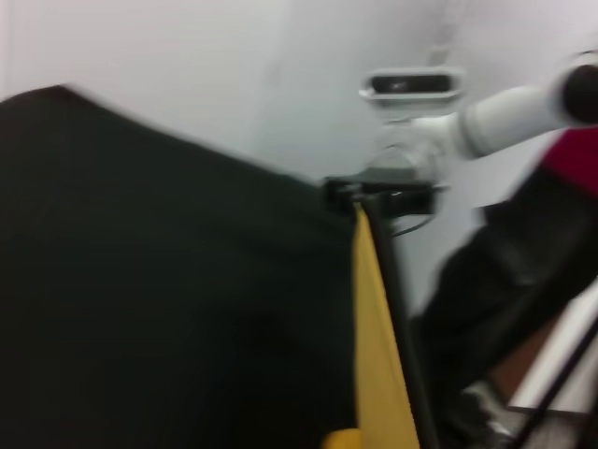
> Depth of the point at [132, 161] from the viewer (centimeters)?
~76.6 cm
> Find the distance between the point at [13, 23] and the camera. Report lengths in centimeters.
~77.8 cm
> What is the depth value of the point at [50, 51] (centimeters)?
~80.4 cm
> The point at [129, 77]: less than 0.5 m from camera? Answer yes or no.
no
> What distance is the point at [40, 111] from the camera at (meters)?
~0.786 m
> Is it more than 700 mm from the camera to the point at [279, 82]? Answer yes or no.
yes
